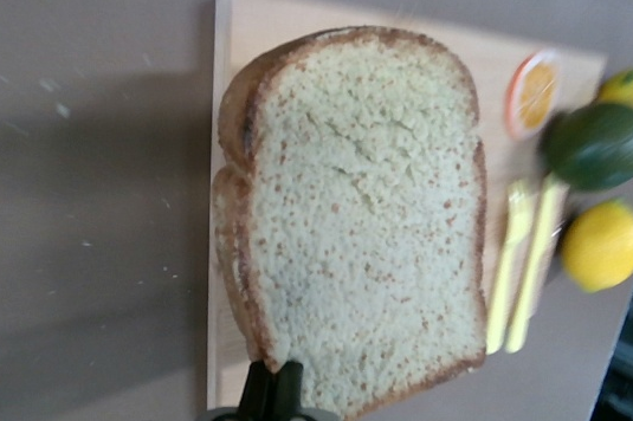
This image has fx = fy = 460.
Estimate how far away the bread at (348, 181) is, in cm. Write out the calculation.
Real size ~ 13.6 cm
Edge pixels: (348, 28), (348, 420)
Size in pixels = 420 - 28 = 392 px
Distance from the camera = focal length * real size / size in pixels = 460 * 13.6 / 392 = 16.0 cm
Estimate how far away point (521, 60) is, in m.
0.303
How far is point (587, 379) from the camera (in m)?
0.637
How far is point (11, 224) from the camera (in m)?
0.178
